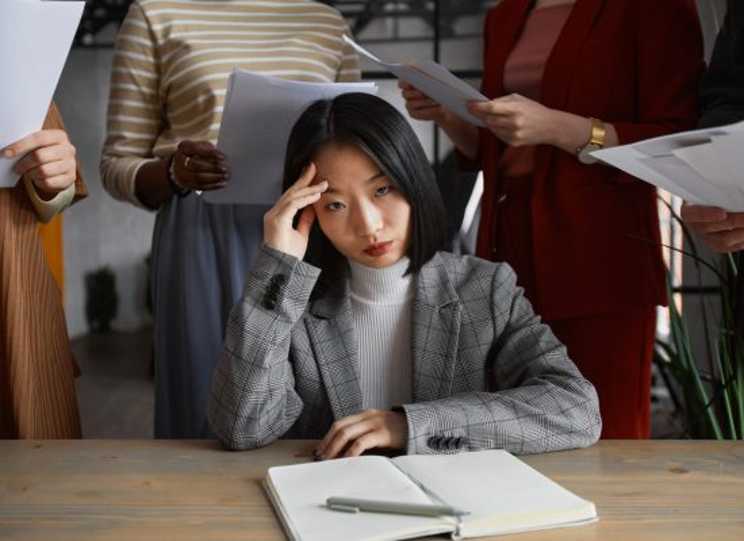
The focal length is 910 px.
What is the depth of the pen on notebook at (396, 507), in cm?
93.5
